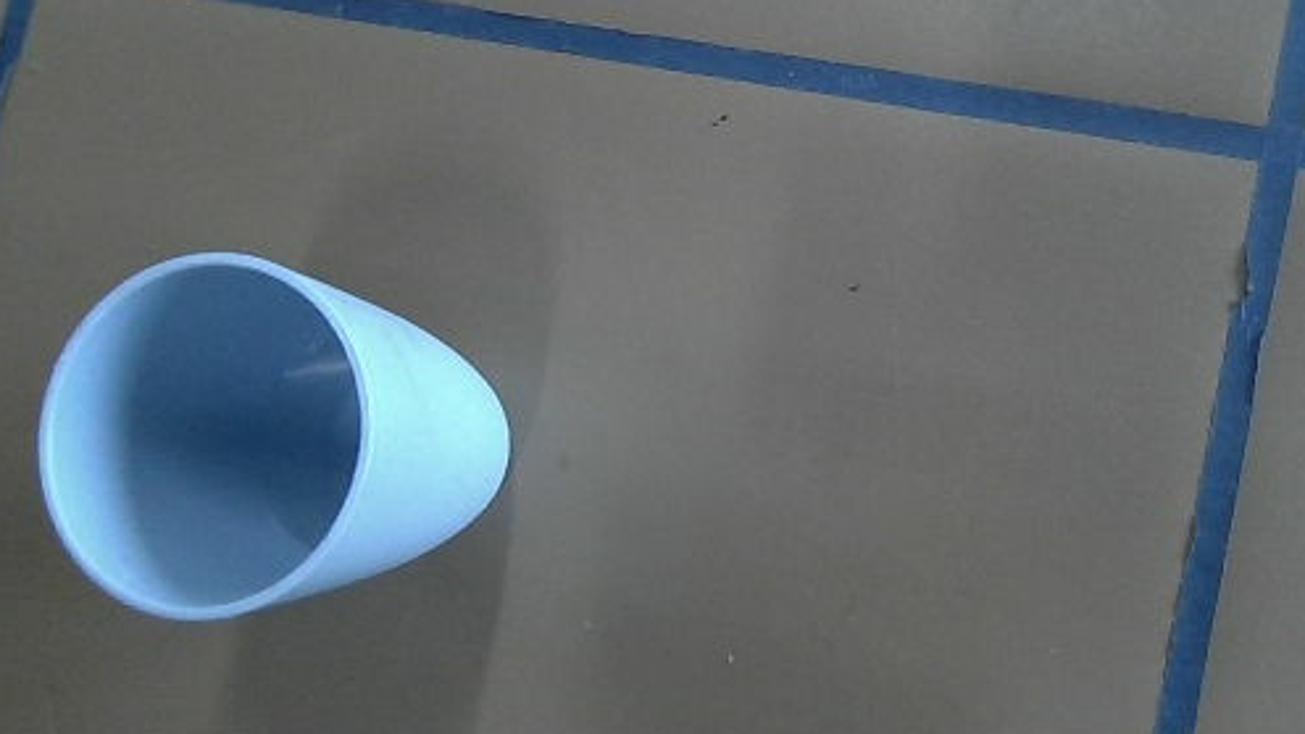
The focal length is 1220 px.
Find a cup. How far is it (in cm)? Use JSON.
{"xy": [259, 440], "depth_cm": 32.9}
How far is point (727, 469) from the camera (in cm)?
34.9
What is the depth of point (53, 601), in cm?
37.6
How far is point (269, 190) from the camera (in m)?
0.378
